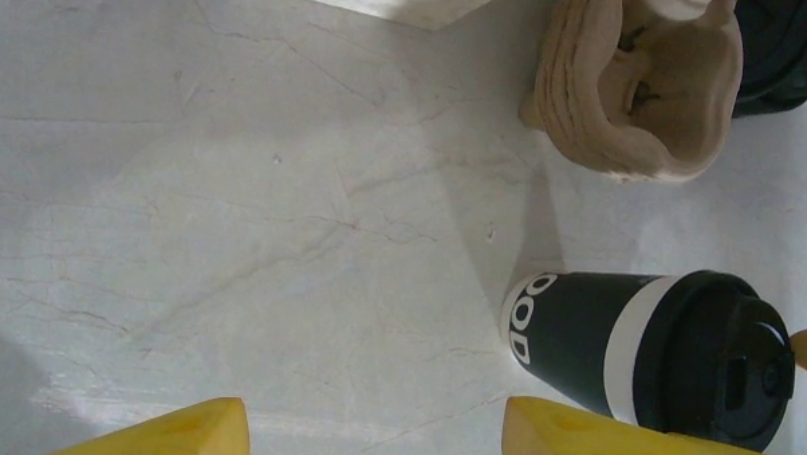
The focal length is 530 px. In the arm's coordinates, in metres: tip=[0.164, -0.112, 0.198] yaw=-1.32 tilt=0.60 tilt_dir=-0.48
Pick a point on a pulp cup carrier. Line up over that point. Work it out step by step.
Pulp cup carrier: at (646, 65)
Going straight down, the gripper lands at: (218, 293)
Error right in the picture: about 0.242 m
Error up in the picture: about 0.125 m
Picture right, in the arm's axes = (cos(yaw), sin(yaw)) = (cos(-1.32), sin(-1.32)) = (0.248, -0.969)
Picture up, in the arm's axes = (-sin(yaw), cos(yaw)) = (0.969, 0.248)
Move = error right * picture right + error up * picture up = 0.242 * (0.248, -0.969) + 0.125 * (0.969, 0.248) = (0.181, -0.203) m
Target = tip + move = (0.164, -0.112) + (0.181, -0.203) = (0.345, -0.315) m
Distance to move = sqrt(0.181^2 + (-0.203)^2) = 0.272 m
Lined up to begin with (within 0.02 m)? 0.272 >= 0.02, so no
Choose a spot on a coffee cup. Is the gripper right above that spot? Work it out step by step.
Coffee cup: at (593, 338)
Going straight down, the gripper lands at: (218, 293)
Error right in the picture: about 0.157 m
Error up in the picture: about -0.022 m
Picture right, in the arm's axes = (cos(yaw), sin(yaw)) = (cos(-1.32), sin(-1.32)) = (0.248, -0.969)
Picture up, in the arm's axes = (-sin(yaw), cos(yaw)) = (0.969, 0.248)
Move = error right * picture right + error up * picture up = 0.157 * (0.248, -0.969) + (-0.022) * (0.969, 0.248) = (0.018, -0.158) m
Target = tip + move = (0.164, -0.112) + (0.018, -0.158) = (0.182, -0.270) m
Distance to move = sqrt(0.018^2 + (-0.158)^2) = 0.159 m
Lined up (within 0.02 m)? 0.159 >= 0.02, so no
